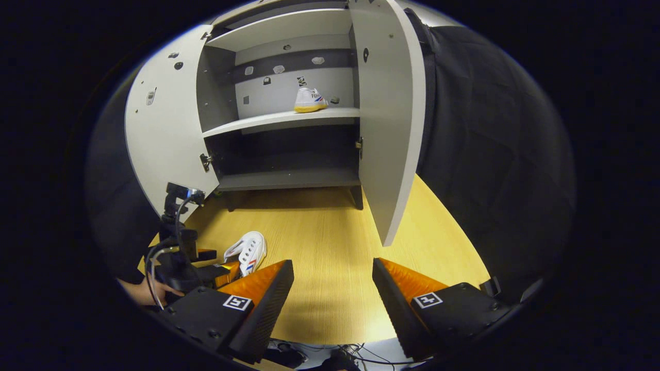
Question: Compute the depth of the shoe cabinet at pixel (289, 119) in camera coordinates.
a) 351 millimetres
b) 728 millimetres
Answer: a)

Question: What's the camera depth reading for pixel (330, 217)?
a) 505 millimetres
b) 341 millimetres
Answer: a)

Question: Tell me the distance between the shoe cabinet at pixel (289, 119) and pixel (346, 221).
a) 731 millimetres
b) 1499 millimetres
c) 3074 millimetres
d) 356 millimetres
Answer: d)

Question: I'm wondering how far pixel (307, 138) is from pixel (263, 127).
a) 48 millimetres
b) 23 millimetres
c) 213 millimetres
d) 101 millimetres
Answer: c)

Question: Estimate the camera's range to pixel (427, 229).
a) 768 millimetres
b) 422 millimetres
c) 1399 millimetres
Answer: b)

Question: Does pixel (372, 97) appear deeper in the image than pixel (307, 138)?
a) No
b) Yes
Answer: a)

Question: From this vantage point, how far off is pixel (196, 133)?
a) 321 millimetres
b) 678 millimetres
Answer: a)

